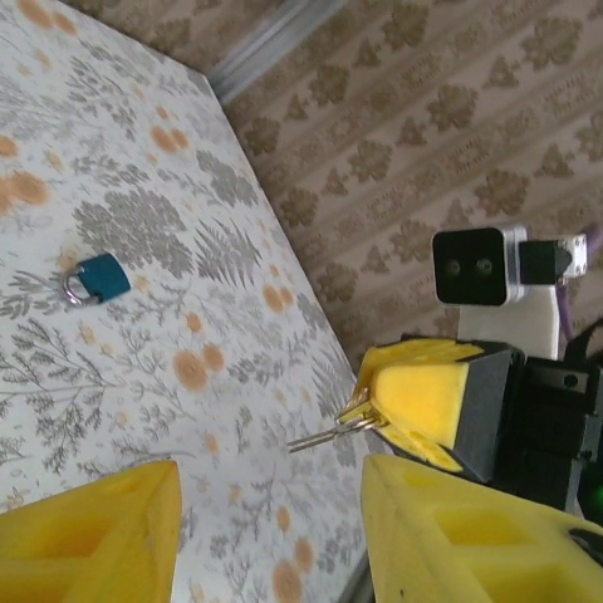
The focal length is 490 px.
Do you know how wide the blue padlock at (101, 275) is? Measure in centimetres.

~3.5 cm.

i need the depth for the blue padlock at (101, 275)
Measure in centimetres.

~38.9 cm.

